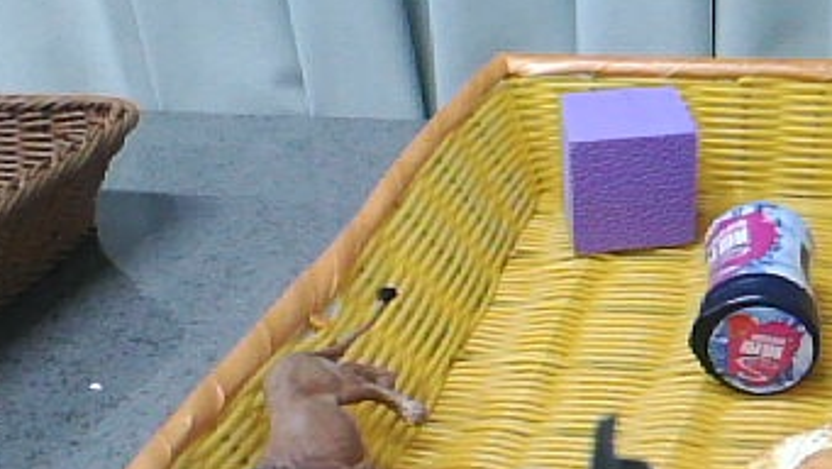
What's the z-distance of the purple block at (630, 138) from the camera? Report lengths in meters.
0.548 m
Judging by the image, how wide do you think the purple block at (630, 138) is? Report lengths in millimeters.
62 mm
